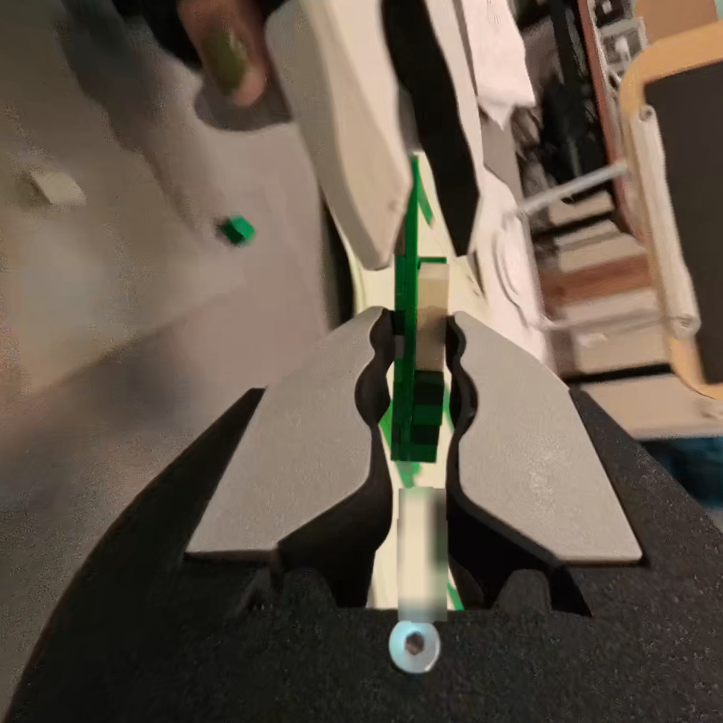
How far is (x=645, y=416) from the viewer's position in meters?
3.258

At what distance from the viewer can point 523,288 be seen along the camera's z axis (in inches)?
19.56

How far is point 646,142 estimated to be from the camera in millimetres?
346

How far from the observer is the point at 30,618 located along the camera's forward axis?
134 millimetres

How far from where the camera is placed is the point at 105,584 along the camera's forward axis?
0.065m

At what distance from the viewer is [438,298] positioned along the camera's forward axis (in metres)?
0.127

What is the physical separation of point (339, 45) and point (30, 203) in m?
0.115

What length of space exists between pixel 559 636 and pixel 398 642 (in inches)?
0.74

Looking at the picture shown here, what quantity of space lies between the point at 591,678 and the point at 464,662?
14 millimetres

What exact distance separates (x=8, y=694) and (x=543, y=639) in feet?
0.481

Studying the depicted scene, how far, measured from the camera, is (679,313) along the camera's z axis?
13.35 inches

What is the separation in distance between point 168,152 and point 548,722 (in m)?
0.209

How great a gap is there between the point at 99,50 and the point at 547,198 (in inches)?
17.13

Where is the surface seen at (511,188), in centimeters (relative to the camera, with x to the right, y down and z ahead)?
(20.8, -23.4, 54.6)

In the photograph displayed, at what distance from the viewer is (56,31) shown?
6.26 inches

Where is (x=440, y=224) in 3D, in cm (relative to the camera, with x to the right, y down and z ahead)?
(7.1, -11.8, 35.4)

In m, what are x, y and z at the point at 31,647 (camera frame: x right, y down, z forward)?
(-0.086, 0.077, 0.133)

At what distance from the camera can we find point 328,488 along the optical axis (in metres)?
0.074
